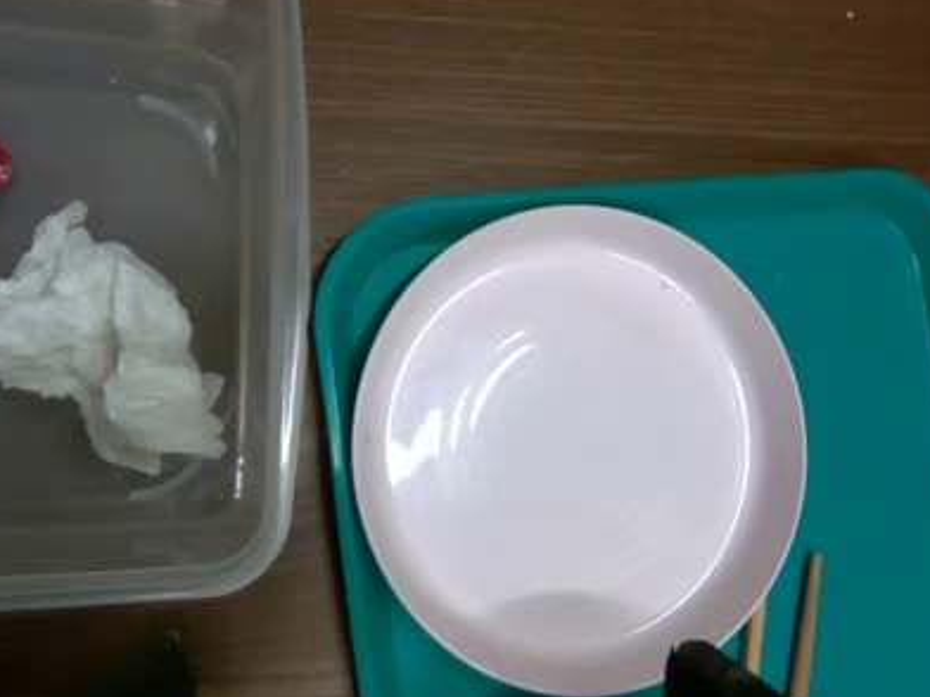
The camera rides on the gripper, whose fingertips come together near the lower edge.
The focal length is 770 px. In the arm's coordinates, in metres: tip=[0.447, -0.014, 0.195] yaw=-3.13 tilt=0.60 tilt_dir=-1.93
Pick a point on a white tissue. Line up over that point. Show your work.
White tissue: pixel (74, 333)
Going straight down, the gripper lands at: (301, 536)
Error right in the picture ≈ -0.074 m
Error up in the picture ≈ 0.066 m
Picture right, in the arm's axes = (cos(yaw), sin(yaw)) = (cos(-3.13), sin(-3.13)) = (-1.000, -0.012)
Picture up, in the arm's axes = (-sin(yaw), cos(yaw)) = (0.012, -1.000)
Move = error right × picture right + error up × picture up = -0.074 × (-1.000, -0.012) + 0.066 × (0.012, -1.000) = (0.075, -0.065) m
Target = tip + move = (0.447, -0.014) + (0.075, -0.065) = (0.522, -0.079) m
Length of the move = √(0.075² + (-0.065)²) = 0.099 m
Lined up before the move (within 0.02 m)? 0.099 ≥ 0.02, so no
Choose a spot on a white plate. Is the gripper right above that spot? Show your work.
White plate: pixel (580, 442)
Going straight down, the gripper lands at: (301, 536)
Error right in the picture ≈ 0.108 m
Error up in the picture ≈ 0.037 m
Picture right, in the arm's axes = (cos(yaw), sin(yaw)) = (cos(-3.13), sin(-3.13)) = (-1.000, -0.012)
Picture up, in the arm's axes = (-sin(yaw), cos(yaw)) = (0.012, -1.000)
Move = error right × picture right + error up × picture up = 0.108 × (-1.000, -0.012) + 0.037 × (0.012, -1.000) = (-0.108, -0.038) m
Target = tip + move = (0.447, -0.014) + (-0.108, -0.038) = (0.339, -0.052) m
Length of the move = √((-0.108)² + (-0.038)²) = 0.114 m
Lined up (within 0.02 m)? 0.114 ≥ 0.02, so no
